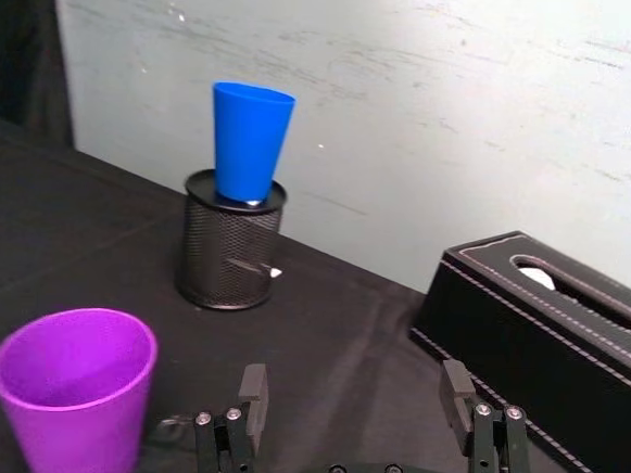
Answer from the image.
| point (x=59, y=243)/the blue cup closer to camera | the blue cup |
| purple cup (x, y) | (x=74, y=396) |
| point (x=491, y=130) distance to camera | 61.5 cm |
